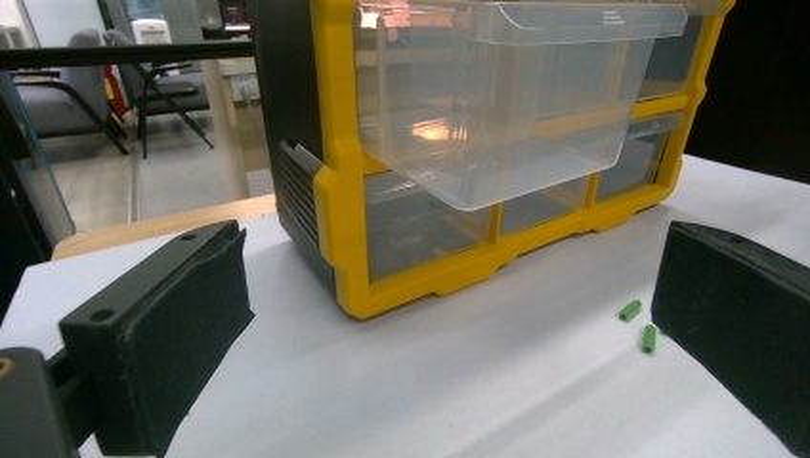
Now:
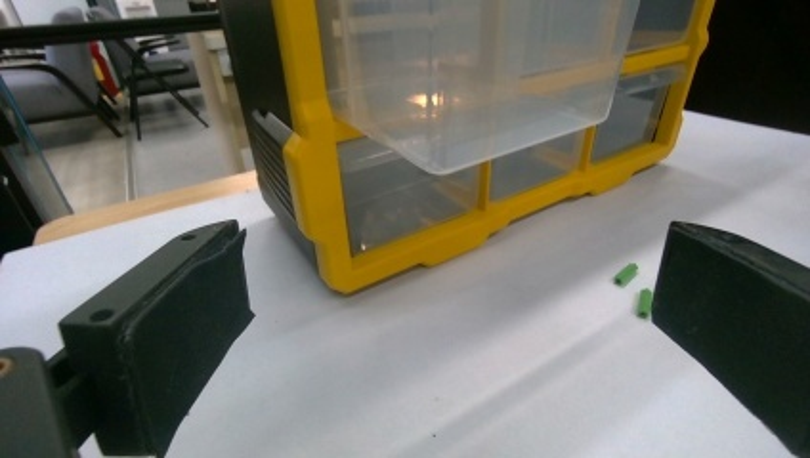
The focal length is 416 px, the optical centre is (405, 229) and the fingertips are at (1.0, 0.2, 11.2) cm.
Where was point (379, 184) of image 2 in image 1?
[397, 214]
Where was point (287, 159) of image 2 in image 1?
[316, 189]
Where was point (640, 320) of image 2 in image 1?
[645, 355]
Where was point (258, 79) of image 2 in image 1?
[289, 112]
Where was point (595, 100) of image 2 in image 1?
[600, 143]
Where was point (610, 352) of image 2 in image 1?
[617, 384]
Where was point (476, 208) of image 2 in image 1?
[487, 241]
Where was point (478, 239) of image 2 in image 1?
[488, 271]
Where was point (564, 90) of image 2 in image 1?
[573, 134]
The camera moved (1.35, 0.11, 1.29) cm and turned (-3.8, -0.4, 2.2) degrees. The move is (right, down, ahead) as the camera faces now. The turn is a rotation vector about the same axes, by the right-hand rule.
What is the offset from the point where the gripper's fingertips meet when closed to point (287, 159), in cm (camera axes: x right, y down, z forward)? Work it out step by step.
Match in image 1: (316, 189)
Lens distortion: small
Without the rotation = (316, 189) rotated by (3.8, 0.4, -2.2) degrees = (316, 164)
Shift in x = 316 − 287 = 29 px
Pixels from centre = 316 − 405 = -89 px
Depth = (focal length × move right − pixels from centre × move ahead) ÷ shift = (416 × 1.35 − (-89) × 1.29) ÷ 29 = (561.6 − (-114.81)) ÷ 29 = 676.41 ÷ 29 = 23.3 cm
Right of the camera = (x − centre x) × depth ÷ focal length = (287 − 405) × 23.3 ÷ 416 = -6.6 cm
Down from the camera = (y − centre y) × depth ÷ focal length = (159 − 229) × 23.3 ÷ 416 = -3.9 cm
From the fingertips = (right, down, depth) − fingertips = (-6.6, -3.9, 23.3) − (1.0, 0.2, 11.2) = (-7.6, -4.1, 12.1) cm
Between the fingers? no
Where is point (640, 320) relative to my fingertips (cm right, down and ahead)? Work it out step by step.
Match in image 1: (645, 355)
Lens distortion: small
Without the rotation = (645, 355) rotated by (3.8, 0.4, -2.2) degrees = (649, 317)
Shift in x = 649 − 640 = 9 px, too small to triangulate
Depth ≈ 25.9 cm
Right of the camera ≈ 14.8 cm
Down from the camera ≈ 5.7 cm
From the fingertips = (right, down, depth) − fingertips = (14.8, 5.7, 25.9) − (1.0, 0.2, 11.2) = (13.8, 5.5, 14.7) cm
Between the fingers? no
